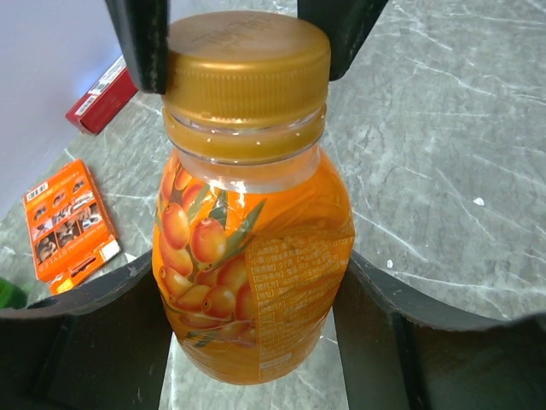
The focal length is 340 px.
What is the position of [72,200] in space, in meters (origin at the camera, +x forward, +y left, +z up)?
(0.456, 0.274, 0.009)

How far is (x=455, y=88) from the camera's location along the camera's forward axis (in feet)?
1.323

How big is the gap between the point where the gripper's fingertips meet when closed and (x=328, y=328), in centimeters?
18.0

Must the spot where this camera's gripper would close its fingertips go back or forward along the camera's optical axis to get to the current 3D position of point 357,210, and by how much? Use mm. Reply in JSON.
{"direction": "forward", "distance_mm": 201}

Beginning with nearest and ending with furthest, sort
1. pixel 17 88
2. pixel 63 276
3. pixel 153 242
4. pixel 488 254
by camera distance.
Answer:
1. pixel 153 242
2. pixel 488 254
3. pixel 63 276
4. pixel 17 88

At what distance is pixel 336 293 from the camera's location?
5.08 inches

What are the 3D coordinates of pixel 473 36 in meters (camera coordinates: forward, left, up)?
(0.445, -0.272, 0.230)

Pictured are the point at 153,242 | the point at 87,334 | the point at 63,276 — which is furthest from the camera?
the point at 63,276

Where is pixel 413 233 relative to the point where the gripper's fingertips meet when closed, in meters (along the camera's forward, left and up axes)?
(0.171, -0.142, -0.008)

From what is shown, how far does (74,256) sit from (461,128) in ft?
1.566

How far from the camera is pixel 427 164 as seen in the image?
35.7 centimetres

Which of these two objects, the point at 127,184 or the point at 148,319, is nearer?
the point at 148,319

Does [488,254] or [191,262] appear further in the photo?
[488,254]

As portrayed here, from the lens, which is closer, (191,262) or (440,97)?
(191,262)

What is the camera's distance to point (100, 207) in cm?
43.8

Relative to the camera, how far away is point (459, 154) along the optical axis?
13.87 inches

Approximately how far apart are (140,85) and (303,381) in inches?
10.90

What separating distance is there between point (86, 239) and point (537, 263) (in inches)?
18.41

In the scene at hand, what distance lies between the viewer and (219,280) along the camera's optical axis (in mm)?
87

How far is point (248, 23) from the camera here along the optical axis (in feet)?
0.255

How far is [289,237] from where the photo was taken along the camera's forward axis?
8.8 centimetres

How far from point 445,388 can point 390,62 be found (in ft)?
1.598

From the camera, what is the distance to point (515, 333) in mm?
40

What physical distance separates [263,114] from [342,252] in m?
0.056

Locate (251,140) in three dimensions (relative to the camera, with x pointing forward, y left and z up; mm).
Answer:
(69, 4, 14)

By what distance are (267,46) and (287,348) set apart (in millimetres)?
94

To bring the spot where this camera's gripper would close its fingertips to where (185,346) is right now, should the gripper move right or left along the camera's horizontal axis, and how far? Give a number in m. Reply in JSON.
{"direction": "left", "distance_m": 0.023}
